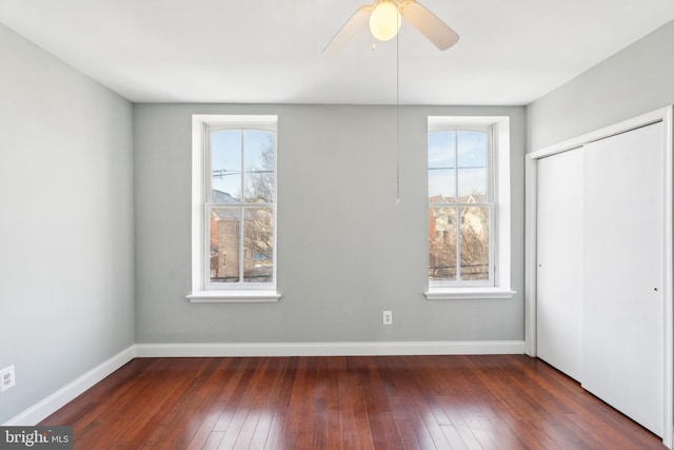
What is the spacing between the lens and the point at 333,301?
3398mm

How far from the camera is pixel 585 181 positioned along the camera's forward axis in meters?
2.70

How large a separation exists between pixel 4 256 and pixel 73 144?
969mm

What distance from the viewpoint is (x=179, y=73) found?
2.68 metres

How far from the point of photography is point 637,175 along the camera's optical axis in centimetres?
225

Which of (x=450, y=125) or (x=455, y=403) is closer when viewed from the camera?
(x=455, y=403)

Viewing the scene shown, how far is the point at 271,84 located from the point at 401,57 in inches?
44.3

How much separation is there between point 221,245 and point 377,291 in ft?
5.57

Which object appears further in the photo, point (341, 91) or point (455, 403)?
point (341, 91)

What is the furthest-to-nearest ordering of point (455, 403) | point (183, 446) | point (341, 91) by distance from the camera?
1. point (341, 91)
2. point (455, 403)
3. point (183, 446)

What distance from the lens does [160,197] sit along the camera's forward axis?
3369mm

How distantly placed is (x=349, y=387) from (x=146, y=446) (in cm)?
141

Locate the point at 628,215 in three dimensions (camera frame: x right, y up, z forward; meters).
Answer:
(1.98, 0.06, 2.32)

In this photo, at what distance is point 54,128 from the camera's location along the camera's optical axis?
7.90 feet

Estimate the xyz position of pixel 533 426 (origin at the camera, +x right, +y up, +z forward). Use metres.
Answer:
(1.28, -1.31, 2.23)

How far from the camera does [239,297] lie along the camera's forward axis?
11.0 ft

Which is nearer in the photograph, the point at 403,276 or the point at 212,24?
the point at 212,24

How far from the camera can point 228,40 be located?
221 cm

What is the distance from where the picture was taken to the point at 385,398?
8.38 ft

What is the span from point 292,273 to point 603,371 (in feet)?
8.65

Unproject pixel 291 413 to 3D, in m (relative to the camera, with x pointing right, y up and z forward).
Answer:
(-0.32, -1.31, 2.37)

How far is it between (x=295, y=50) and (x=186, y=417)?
261cm

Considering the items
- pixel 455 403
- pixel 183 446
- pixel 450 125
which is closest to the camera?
pixel 183 446
